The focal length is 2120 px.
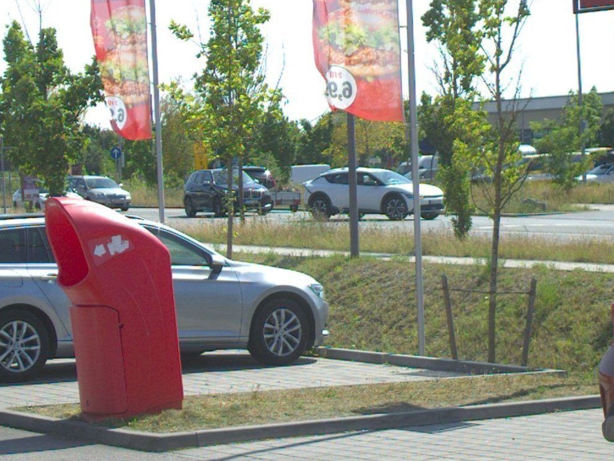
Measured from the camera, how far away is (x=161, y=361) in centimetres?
1410

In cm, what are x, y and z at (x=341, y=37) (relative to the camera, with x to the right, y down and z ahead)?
(48, -265, 2928)

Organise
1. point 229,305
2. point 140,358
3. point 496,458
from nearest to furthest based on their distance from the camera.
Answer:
point 496,458 → point 140,358 → point 229,305

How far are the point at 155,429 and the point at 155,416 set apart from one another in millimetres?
220

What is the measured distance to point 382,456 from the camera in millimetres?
12990

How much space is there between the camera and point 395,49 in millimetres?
28950

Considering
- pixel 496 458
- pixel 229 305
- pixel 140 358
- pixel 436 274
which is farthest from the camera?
pixel 436 274

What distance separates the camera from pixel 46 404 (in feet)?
54.6

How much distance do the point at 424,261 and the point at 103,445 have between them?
21.4 meters

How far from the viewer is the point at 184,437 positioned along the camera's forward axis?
13.5 metres

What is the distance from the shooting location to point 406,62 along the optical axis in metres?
28.9

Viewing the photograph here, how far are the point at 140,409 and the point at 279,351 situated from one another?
597 centimetres

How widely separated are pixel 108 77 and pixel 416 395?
74.8 ft

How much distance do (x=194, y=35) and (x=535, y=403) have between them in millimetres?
16474

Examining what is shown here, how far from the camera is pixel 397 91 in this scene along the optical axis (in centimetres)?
2907

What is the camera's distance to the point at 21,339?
18.3 meters

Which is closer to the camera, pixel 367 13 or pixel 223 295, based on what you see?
pixel 223 295

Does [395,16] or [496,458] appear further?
[395,16]

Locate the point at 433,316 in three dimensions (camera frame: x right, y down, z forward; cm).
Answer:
(190, 129, 3199)

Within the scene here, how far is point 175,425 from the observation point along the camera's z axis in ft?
45.8

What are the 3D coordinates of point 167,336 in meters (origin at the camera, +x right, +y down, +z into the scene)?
(-0.93, 0.70, 14.13)

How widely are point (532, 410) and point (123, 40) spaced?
72.4 ft

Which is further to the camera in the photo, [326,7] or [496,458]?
[326,7]
